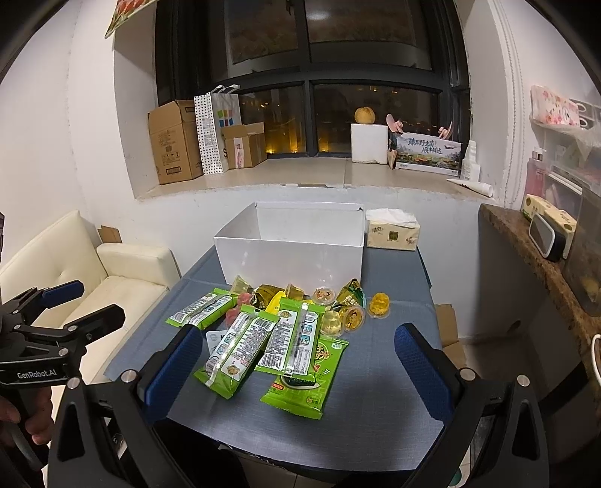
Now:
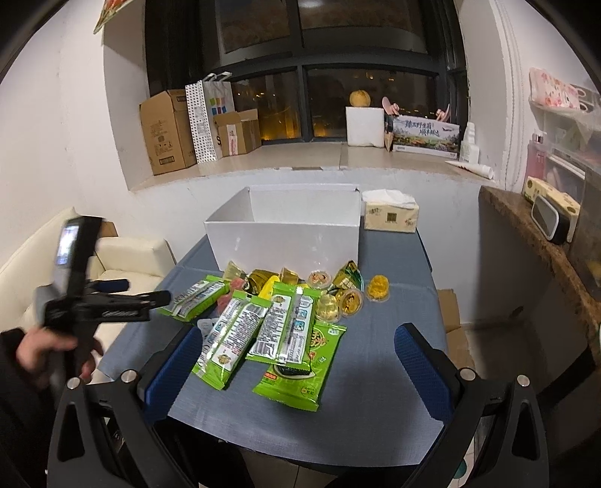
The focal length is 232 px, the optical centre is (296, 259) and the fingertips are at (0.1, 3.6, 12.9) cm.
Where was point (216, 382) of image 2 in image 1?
[225, 391]
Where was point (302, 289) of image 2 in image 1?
[307, 305]
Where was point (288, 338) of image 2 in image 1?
[295, 351]
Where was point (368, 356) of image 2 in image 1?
[369, 369]
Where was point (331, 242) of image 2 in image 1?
[336, 260]
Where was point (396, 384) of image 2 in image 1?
[395, 395]
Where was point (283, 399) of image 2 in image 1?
[289, 408]
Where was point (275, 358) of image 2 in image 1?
[282, 370]
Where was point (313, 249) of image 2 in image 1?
[317, 266]
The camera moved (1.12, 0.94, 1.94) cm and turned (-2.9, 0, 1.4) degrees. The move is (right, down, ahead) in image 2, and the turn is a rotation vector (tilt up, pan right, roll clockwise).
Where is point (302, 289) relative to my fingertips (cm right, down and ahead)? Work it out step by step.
In image 1: (307, 305)
Lens distortion: small
With the camera's turn undone = (307, 305) rotated by (2.9, 0, -1.4) degrees = (308, 293)
Parallax in x = 308 - 302 = 6 px, too small to triangulate
Estimated depth ~ 37.8 cm
Right of the camera ~ 1.1 cm
Down from the camera ~ 4.8 cm
Offset = (right, down, depth) - fingertips = (1.1, 4.8, 37.8) - (0.1, 3.6, 12.9) = (1.0, 1.2, 24.9) cm
Would closing now pinch that exact spot? no
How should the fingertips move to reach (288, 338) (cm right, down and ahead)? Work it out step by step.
In image 1: (295, 351)
Lens distortion: small
With the camera's turn undone = (295, 351) rotated by (2.9, 0, -1.4) degrees = (297, 338)
Parallax in x = 297 - 288 = 9 px, too small to triangulate
Estimated depth ~ 29.0 cm
Right of the camera ~ -1.0 cm
Down from the camera ~ 10.3 cm
Offset = (right, down, depth) - fingertips = (-1.0, 10.3, 29.0) - (0.1, 3.6, 12.9) = (-1.1, 6.7, 16.1) cm
Would closing now pinch that exact spot? no
